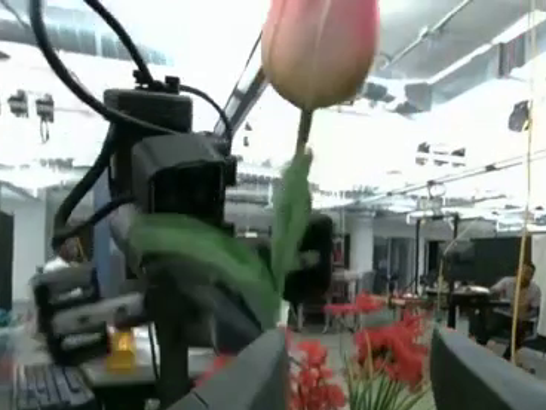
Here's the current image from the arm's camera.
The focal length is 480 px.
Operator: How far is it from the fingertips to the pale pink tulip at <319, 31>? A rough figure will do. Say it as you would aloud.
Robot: ten centimetres
